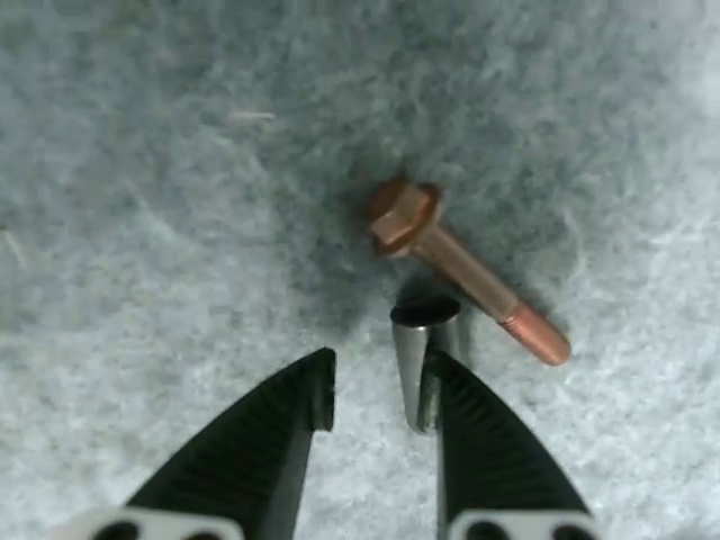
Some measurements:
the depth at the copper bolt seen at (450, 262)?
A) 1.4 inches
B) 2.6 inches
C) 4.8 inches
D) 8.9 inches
C)

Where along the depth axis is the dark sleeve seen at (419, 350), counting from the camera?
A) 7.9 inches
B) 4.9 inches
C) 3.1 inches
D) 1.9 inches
B)

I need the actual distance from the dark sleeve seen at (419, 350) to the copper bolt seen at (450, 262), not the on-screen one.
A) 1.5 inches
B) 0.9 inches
B)

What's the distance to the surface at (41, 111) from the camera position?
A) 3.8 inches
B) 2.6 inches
A)

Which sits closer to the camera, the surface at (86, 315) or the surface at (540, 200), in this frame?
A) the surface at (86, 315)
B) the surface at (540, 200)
A)

